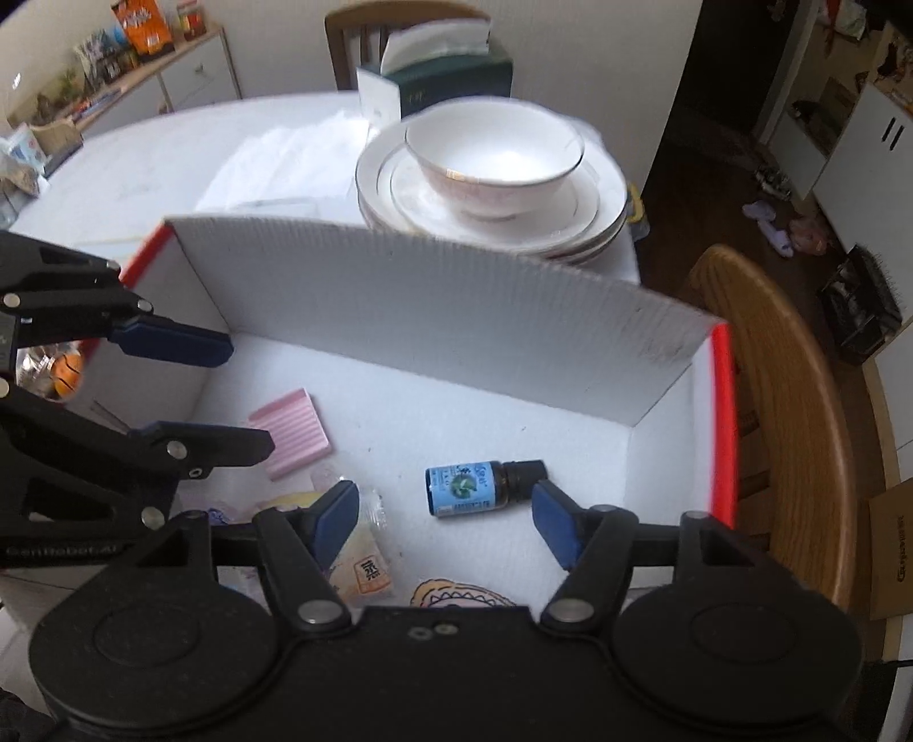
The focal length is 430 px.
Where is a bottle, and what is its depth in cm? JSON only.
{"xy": [483, 485], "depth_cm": 20.1}
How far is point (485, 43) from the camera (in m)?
0.35
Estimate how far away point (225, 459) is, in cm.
13.4
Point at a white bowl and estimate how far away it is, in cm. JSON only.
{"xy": [496, 156], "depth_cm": 27.1}
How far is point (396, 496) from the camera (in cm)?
22.3
